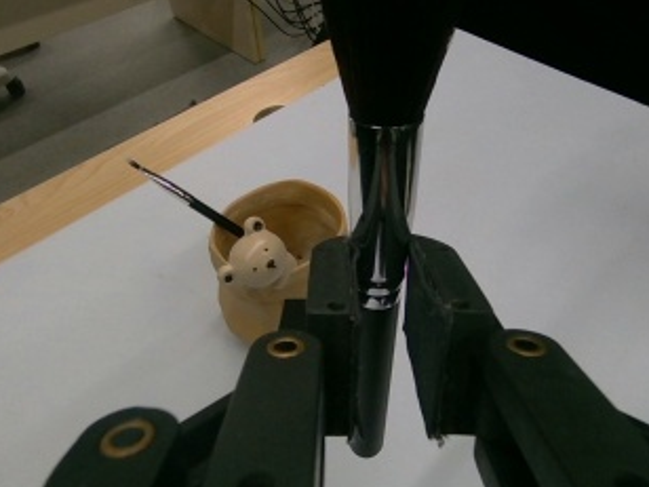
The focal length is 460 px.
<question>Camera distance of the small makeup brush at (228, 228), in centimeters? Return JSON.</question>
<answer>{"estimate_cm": 25.4}</answer>
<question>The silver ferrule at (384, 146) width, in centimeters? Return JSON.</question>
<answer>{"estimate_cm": 1.1}</answer>
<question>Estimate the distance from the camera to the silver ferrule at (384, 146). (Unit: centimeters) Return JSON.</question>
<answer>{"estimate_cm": 7.8}</answer>
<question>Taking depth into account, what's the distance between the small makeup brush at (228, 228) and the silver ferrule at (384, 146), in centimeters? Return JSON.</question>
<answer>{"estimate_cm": 18.8}</answer>
